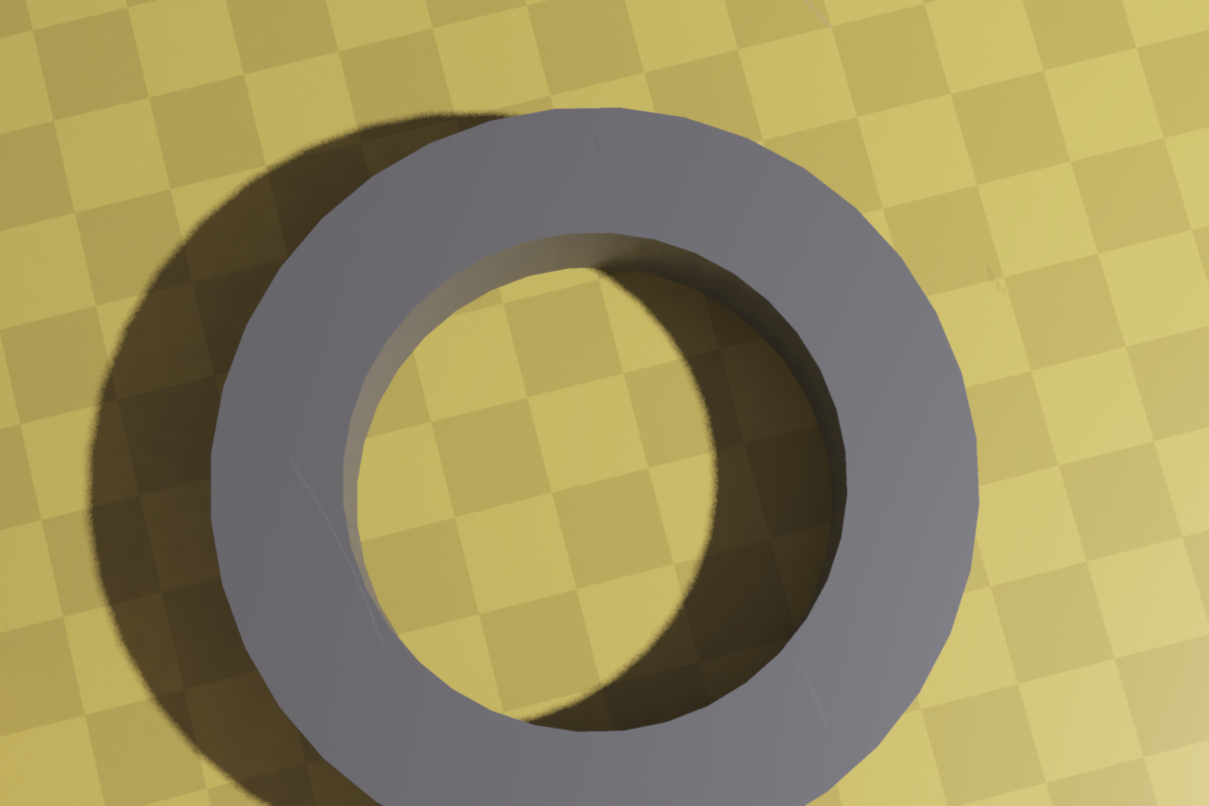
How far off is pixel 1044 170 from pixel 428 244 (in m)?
0.10

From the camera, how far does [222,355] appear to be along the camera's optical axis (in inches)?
16.13

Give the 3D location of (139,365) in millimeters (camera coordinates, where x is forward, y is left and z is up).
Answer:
(409, 75, 6)

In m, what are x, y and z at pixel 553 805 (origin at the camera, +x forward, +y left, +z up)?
(0.374, 0.007, -0.059)

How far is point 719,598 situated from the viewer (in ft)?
1.32

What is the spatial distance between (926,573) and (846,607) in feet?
0.04

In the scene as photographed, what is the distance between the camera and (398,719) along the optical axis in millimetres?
376

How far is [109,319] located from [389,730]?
86 mm

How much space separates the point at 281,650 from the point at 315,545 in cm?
1.6

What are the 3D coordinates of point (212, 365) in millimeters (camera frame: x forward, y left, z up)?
(409, 63, 6)

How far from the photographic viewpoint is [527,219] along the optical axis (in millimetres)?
389

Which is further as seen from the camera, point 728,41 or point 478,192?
point 728,41

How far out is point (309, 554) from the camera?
38.0 cm

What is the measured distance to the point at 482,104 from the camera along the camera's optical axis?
41.7 centimetres

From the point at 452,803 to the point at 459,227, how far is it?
8.7 centimetres

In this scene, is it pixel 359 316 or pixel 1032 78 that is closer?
pixel 359 316

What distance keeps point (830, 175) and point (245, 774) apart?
0.14 meters

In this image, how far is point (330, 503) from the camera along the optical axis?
381 mm

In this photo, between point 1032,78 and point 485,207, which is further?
point 1032,78

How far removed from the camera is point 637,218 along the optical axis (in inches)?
15.33

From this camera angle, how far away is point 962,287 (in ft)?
1.35
